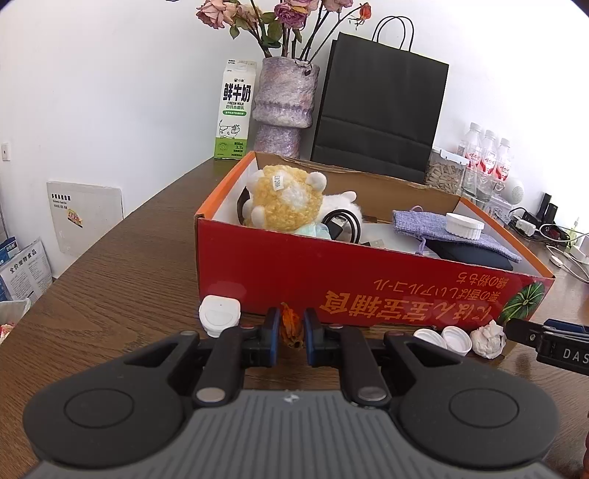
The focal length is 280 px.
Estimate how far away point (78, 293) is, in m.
0.174
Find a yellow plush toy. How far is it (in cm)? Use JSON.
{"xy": [284, 199], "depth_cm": 19.6}
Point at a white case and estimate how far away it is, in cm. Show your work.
Pixel: (219, 317)
Edges: (198, 313), (239, 320)
Span in the image = sqrt((239 - 198)**2 + (320 - 313)**2) = 42 px
True span ~ 2.8 cm
Distance = focal length * true span / span in the image = 280 * 2.8 / 42 = 18.7 cm
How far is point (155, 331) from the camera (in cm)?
16.6
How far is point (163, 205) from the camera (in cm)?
33.8
